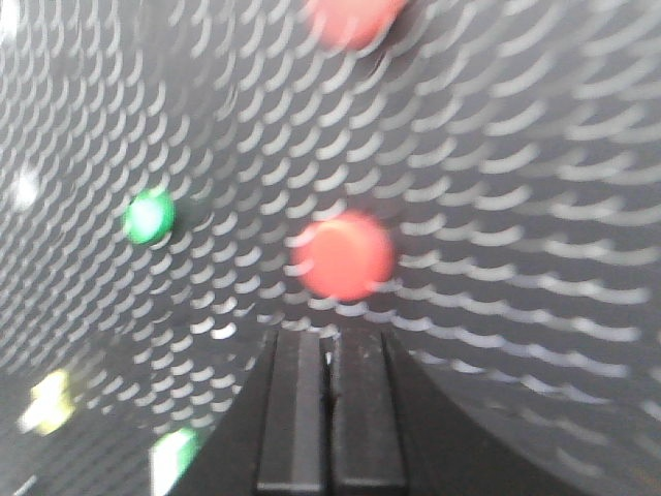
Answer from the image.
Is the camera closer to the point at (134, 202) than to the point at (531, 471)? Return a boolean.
False
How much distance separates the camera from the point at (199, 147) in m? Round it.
0.29 m.
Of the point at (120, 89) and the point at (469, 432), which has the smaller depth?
Closer: the point at (469, 432)
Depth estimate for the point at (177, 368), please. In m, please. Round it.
About 0.33 m from the camera.
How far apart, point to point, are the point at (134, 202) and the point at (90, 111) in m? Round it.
Just about 0.07 m.
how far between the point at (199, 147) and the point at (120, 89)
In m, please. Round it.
Roughly 0.07 m.
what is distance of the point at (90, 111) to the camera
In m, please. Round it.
The camera is 0.33 m from the point at (90, 111).
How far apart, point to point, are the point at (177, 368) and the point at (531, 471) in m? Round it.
It comes to 0.29 m.
